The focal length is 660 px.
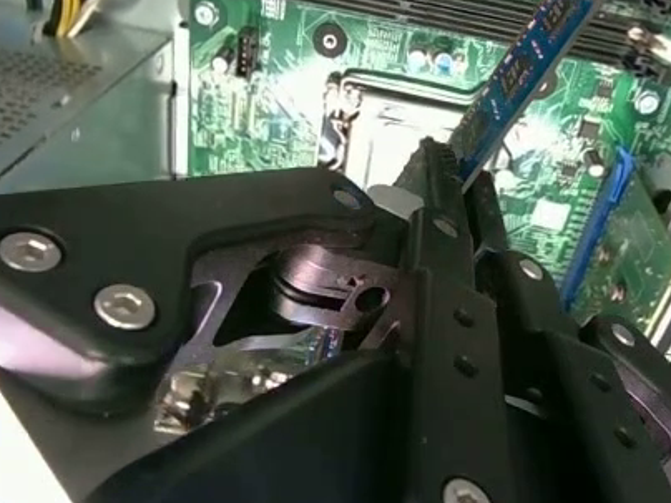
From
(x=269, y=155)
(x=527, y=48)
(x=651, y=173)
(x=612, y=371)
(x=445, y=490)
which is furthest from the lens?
(x=269, y=155)

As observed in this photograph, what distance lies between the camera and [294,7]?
0.735ft

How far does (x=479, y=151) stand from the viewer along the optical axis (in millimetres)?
155

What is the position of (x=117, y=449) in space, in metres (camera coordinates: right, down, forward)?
(-0.023, 0.021, 0.074)

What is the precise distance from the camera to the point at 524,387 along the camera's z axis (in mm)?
102

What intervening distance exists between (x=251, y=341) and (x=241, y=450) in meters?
0.042

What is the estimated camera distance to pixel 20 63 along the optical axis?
0.209 metres

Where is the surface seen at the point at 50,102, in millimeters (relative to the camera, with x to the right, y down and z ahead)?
(-80, -42, 191)

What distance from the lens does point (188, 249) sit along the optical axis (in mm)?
88

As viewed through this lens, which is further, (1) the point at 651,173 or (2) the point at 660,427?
(1) the point at 651,173

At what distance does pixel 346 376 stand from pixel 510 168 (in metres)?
0.177

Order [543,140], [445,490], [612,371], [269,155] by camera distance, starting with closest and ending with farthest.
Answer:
1. [445,490]
2. [612,371]
3. [543,140]
4. [269,155]

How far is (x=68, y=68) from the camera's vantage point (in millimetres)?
211

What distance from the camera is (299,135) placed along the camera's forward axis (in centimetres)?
25.0

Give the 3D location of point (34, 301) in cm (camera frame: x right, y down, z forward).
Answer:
(-3.1, 0.5, 7.1)

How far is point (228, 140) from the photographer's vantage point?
25.7 centimetres

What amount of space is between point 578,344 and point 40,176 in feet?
0.454

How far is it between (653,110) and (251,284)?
0.569 ft

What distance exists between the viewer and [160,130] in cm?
25.8

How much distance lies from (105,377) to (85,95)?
0.147 metres

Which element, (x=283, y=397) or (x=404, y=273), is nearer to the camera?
(x=283, y=397)

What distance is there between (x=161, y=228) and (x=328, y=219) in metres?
0.032

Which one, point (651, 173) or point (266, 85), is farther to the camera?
point (266, 85)
